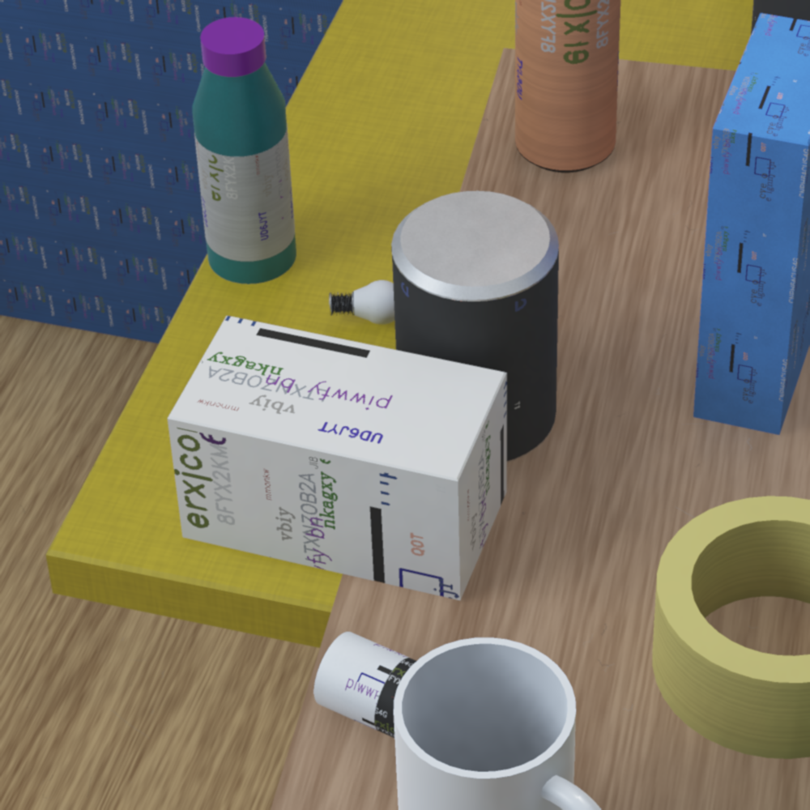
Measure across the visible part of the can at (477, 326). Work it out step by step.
Real size ≈ 7.3 cm
Opposite edges: (395, 326), (557, 326)
Apparent size = 557 − 395 = 162 px
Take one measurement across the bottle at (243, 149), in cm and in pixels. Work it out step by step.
Real size ≈ 4.4 cm
Opposite edges: (197, 154), (287, 146)
Apparent size = √((287 − 197)² + (154 − 146)²) = 90 px
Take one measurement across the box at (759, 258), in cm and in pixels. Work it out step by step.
Real size ≈ 19.1 cm
Opposite edges: (748, 427), (776, 15)
Apparent size = √((776 − 748)² + (427 − 15)²) = 413 px
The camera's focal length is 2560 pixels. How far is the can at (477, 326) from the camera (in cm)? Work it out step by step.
Distance from the camera = focal length × real size ÷ apparent size = 2560 × 7.3 ÷ 162 = 115.4 cm
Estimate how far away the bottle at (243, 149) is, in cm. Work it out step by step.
Distance from the camera = focal length × real size ÷ apparent size = 2560 × 4.4 ÷ 90 = 125.2 cm
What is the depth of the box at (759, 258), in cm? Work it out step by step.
Distance from the camera = focal length × real size ÷ apparent size = 2560 × 19.1 ÷ 413 = 118.4 cm
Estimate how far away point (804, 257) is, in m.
1.14
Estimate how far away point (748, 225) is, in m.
1.11
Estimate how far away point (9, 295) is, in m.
2.55
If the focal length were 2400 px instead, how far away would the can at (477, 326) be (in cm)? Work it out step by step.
Distance from the camera = focal length × real size ÷ apparent size = 2400 × 7.3 ÷ 162 = 108.1 cm
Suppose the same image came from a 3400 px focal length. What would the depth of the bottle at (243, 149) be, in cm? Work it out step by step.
Distance from the camera = focal length × real size ÷ apparent size = 3400 × 4.4 ÷ 90 = 166.2 cm
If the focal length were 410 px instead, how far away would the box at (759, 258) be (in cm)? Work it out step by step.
Distance from the camera = focal length × real size ÷ apparent size = 410 × 19.1 ÷ 413 = 19.0 cm
